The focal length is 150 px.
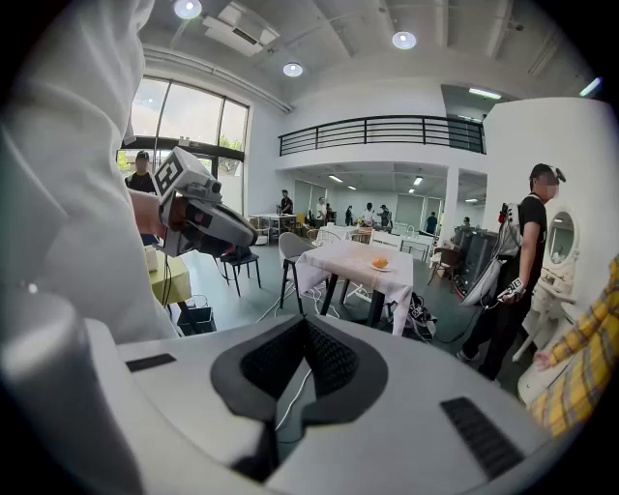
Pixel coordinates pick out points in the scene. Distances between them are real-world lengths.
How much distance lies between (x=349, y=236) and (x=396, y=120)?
3.445 meters

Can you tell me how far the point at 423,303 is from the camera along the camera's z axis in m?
1.325

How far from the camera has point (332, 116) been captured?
363.4 centimetres

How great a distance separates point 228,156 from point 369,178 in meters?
5.134

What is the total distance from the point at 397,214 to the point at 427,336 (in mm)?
6732

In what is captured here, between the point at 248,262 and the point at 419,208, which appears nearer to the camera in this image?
the point at 248,262

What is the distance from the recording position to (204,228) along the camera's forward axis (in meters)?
0.170

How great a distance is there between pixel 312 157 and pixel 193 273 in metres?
4.448

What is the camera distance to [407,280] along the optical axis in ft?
2.262

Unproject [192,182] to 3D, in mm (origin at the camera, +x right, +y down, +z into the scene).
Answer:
(-173, -95, 175)

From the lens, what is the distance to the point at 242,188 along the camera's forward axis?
14.680ft

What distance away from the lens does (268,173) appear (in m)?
4.842

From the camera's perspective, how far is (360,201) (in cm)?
646.5

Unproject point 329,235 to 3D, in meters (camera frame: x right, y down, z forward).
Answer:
(0.382, -0.190, 2.708)

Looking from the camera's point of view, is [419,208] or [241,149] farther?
[419,208]

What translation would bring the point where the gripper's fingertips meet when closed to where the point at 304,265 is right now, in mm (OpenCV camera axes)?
(-27, 91, 947)

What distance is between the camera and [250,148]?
158.69 inches

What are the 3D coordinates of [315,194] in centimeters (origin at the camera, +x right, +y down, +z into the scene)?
(33.7, -248.0, 691.4)

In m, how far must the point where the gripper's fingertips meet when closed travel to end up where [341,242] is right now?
1.364

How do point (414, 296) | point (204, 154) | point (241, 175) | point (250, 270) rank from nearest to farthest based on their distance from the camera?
point (414, 296) → point (250, 270) → point (204, 154) → point (241, 175)

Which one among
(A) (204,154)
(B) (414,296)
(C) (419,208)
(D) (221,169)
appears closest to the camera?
(B) (414,296)

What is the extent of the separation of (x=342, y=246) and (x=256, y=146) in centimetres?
481.9

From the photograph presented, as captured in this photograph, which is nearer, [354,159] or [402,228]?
[354,159]

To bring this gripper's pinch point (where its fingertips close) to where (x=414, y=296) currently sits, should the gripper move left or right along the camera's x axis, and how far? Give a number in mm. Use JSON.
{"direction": "right", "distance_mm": 1112}

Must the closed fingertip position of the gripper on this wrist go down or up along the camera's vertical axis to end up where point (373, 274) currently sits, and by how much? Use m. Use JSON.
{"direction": "down", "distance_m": 0.105}

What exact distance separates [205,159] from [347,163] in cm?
410.0

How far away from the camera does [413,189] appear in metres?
5.291
